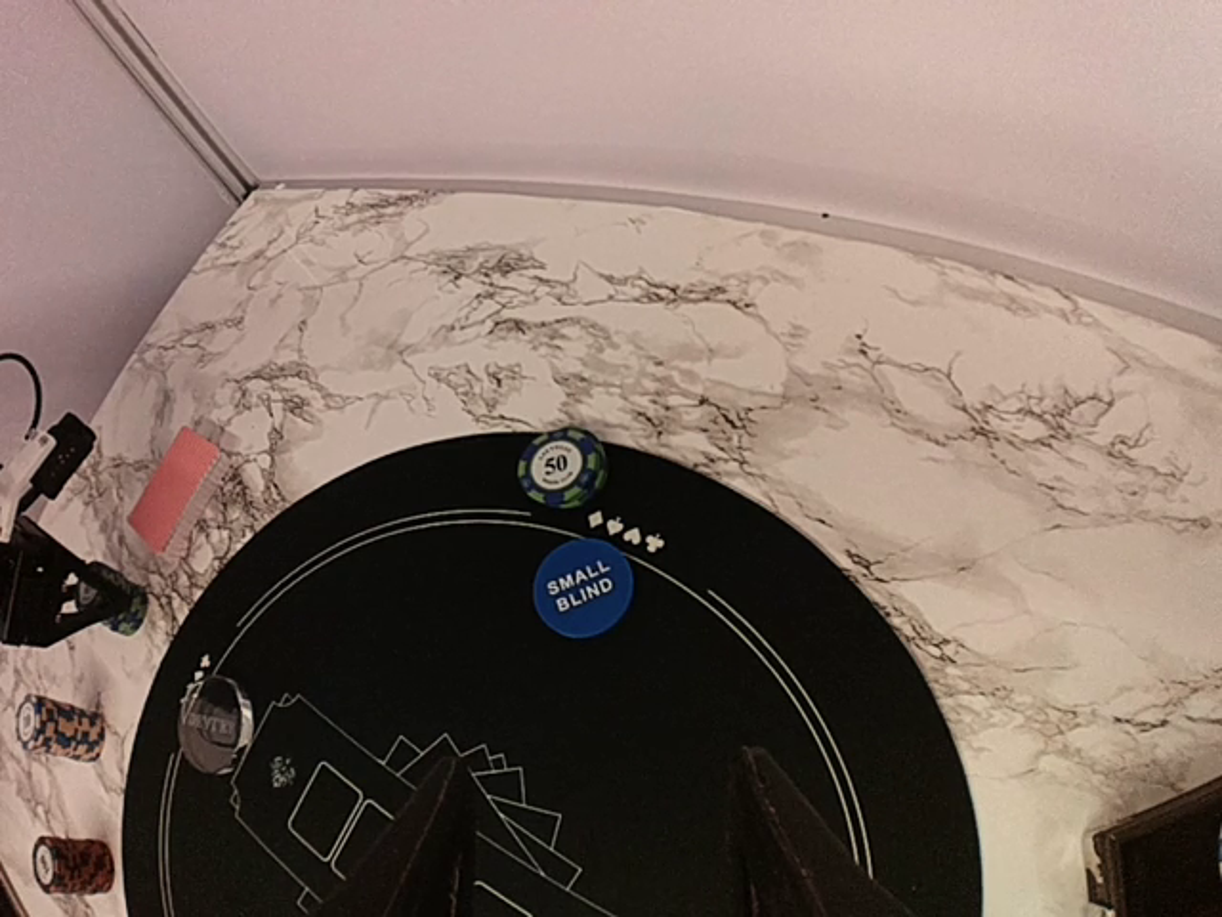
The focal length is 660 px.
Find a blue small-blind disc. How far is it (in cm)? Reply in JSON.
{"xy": [583, 581], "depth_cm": 30.6}
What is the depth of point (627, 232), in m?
0.41
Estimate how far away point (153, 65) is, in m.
0.51
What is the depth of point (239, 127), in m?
0.58
